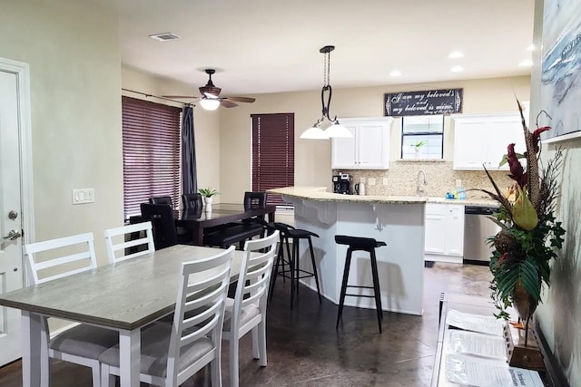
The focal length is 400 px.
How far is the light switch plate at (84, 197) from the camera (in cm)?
328.2
